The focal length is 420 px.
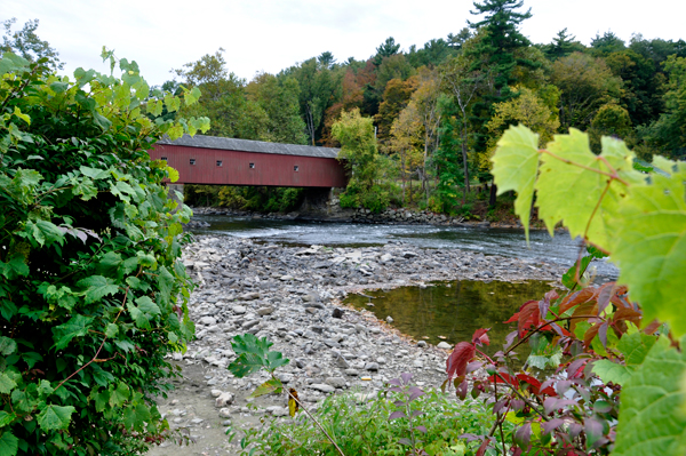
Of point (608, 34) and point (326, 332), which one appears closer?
point (326, 332)

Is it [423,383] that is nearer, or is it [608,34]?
[423,383]

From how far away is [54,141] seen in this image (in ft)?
5.68

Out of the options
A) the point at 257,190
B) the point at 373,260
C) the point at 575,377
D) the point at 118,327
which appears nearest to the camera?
the point at 575,377

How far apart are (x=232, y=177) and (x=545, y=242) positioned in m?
16.2

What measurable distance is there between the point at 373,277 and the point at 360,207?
1826 centimetres

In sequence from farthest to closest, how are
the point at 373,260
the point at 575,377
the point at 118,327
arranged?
the point at 373,260 > the point at 118,327 > the point at 575,377

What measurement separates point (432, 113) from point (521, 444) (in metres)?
29.5

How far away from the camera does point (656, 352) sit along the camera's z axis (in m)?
0.37

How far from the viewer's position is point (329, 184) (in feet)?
91.7

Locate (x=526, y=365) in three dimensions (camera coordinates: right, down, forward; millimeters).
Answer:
(580, 433, 1312)

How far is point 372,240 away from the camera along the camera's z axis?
52.9 feet

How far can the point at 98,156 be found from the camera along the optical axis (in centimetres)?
168

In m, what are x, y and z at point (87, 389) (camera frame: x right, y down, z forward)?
(-0.97, 0.62, 1.58)

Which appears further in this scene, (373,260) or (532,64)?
(532,64)

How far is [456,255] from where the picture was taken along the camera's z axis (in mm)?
12656

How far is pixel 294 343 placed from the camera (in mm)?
4867

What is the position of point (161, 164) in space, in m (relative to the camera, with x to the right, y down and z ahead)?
(-0.94, -0.33, 2.15)

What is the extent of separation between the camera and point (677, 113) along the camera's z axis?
963 inches

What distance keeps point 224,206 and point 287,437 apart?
1515 inches

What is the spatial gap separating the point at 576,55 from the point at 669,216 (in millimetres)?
39741

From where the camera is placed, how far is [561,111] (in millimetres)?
32000

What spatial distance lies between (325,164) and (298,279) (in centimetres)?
1929
